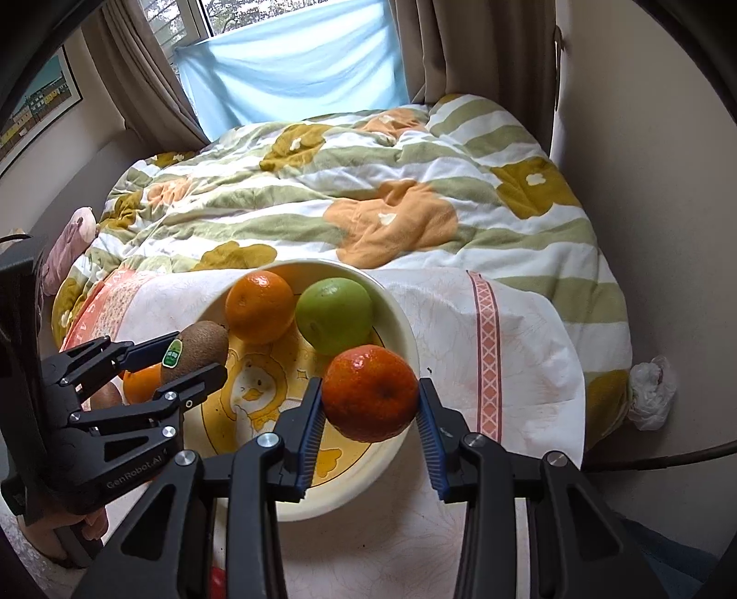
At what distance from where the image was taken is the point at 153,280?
13.10 inches

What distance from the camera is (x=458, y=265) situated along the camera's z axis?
1.516 feet

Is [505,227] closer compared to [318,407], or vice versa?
[318,407]

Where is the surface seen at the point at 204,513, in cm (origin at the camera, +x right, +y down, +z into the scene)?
(-4.4, 5.3, 5.2)

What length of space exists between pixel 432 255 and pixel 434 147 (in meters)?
0.320

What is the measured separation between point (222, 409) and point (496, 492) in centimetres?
21.2

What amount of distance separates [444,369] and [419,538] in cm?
12.2

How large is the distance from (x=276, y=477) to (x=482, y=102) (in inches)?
38.66

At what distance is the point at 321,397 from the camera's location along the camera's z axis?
10.2 centimetres

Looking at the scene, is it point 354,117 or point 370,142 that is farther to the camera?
point 354,117

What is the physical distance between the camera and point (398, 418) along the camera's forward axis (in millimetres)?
97

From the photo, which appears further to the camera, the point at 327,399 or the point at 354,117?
the point at 354,117

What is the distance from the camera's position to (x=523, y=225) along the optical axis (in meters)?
0.478

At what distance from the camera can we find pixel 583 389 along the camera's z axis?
14.3 cm

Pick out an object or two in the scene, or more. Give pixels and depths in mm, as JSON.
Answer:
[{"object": "dark orange mandarin", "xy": [368, 392], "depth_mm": 96}]

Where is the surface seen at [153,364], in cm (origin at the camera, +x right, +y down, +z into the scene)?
(-15.6, 3.6, 15.8)

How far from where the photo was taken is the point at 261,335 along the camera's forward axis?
198 mm

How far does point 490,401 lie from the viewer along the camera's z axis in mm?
177
